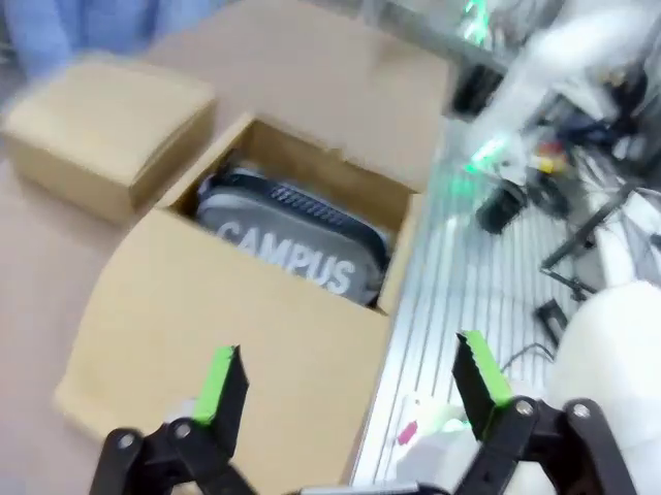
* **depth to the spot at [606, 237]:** 30.0 in
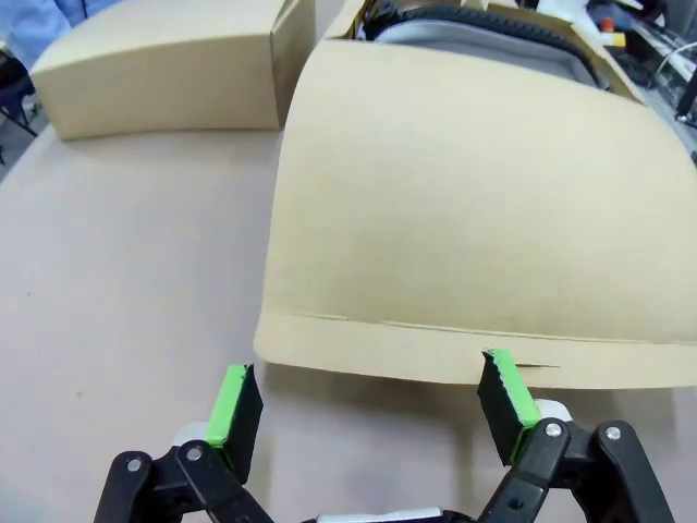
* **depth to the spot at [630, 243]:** 5.8 in
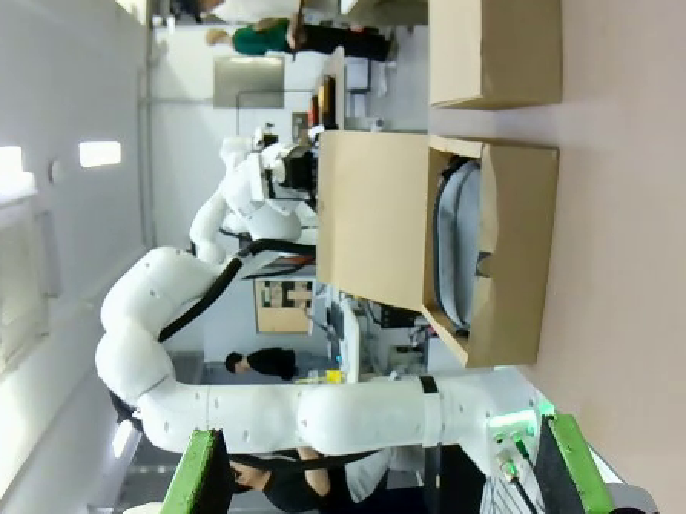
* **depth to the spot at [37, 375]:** 111.6 in
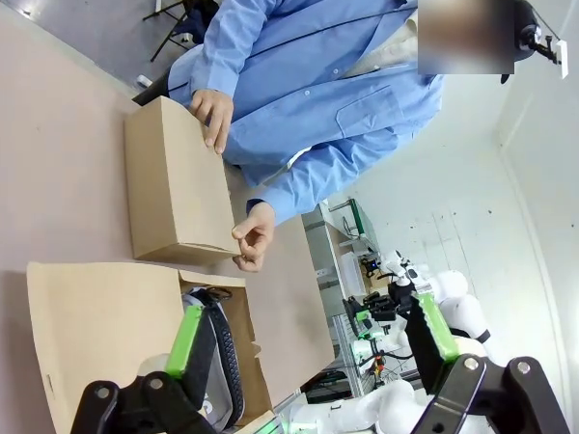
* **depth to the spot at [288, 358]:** 32.9 in
